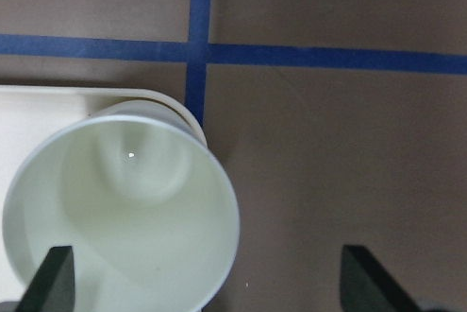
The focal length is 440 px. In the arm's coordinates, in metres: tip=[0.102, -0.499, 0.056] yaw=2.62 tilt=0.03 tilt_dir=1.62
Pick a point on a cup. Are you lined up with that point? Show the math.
Cup: pixel (124, 185)
Going straight down, the gripper lands at: (211, 254)
Gap right in the picture ≈ -0.039 m
Gap up in the picture ≈ 0.004 m
Picture right, in the arm's axes = (cos(yaw), sin(yaw)) = (cos(2.62), sin(2.62)) = (-0.867, 0.498)
Picture up, in the arm's axes = (-sin(yaw), cos(yaw)) = (-0.498, -0.867)
Move = gap right · picture right + gap up · picture up = -0.039 · (-0.867, 0.498) + 0.004 · (-0.498, -0.867) = (0.032, -0.023) m
Goal = tip + move = (0.102, -0.499) + (0.032, -0.023) = (0.134, -0.522) m
Length of the move = √(0.032² + (-0.023)²) = 0.039 m
Lined up (within 0.02 m)? 0.039 ≥ 0.02, so no
